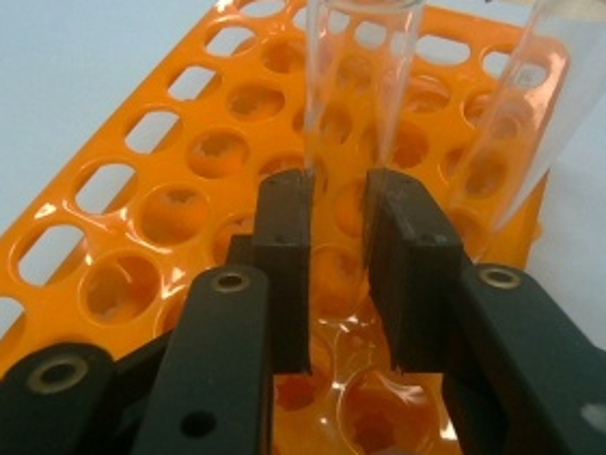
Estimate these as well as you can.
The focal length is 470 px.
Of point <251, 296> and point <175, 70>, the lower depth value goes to point <251, 296>.
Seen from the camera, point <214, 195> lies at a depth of 12.5 centimeters.
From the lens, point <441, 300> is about 7.8 centimeters away.
